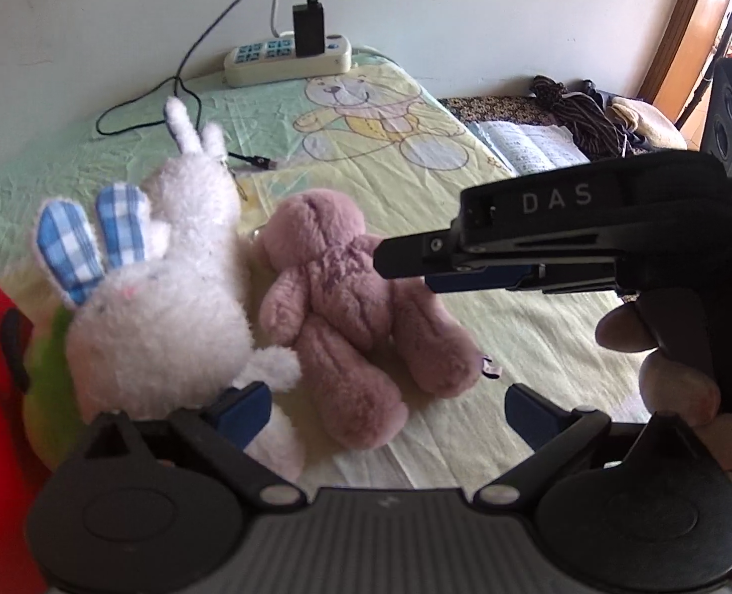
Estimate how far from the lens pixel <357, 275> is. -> Depth: 19.1cm.
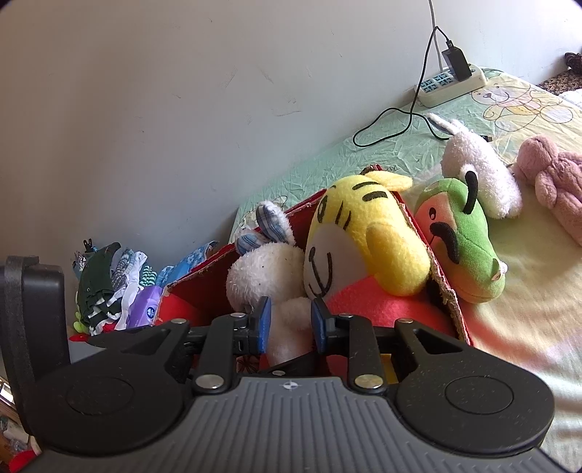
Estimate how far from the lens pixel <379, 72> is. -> Depth: 50.3cm.
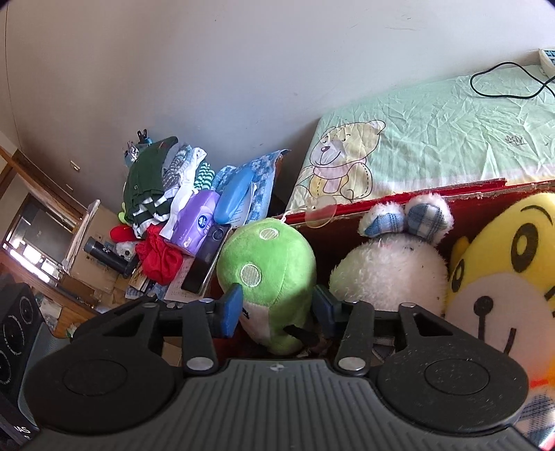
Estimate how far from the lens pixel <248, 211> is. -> Depth: 53.2cm.
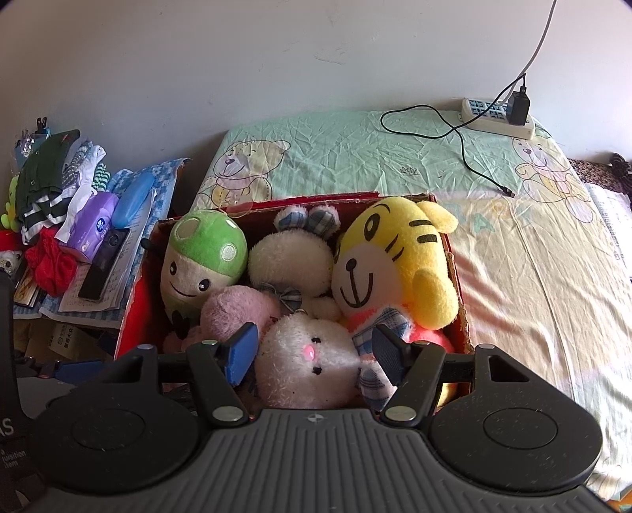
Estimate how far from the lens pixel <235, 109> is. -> Depth: 59.0cm.
